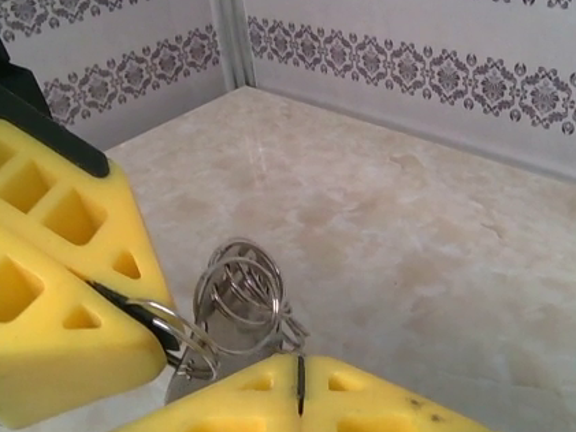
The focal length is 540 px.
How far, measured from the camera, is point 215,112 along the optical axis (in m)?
0.82

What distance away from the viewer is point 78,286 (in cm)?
10.5

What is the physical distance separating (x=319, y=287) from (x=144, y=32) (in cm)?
51.7

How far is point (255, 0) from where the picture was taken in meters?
0.83

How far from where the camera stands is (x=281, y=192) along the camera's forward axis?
61.5 centimetres

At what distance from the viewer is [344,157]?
66.1 centimetres

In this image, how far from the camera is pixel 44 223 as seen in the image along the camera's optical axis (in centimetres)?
11.0

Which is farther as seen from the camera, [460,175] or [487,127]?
[487,127]

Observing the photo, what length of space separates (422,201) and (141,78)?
1.586ft

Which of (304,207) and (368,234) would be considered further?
(304,207)

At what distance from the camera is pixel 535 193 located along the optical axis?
1.807 ft

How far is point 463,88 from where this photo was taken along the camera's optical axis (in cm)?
63.9

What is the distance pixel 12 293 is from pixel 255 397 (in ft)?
0.19

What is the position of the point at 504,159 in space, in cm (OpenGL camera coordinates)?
(26.0, 6.8, -63.7)

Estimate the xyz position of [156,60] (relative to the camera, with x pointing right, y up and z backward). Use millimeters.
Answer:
(-203, 240, -823)

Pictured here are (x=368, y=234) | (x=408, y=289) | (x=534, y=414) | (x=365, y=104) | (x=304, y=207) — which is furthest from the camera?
(x=365, y=104)
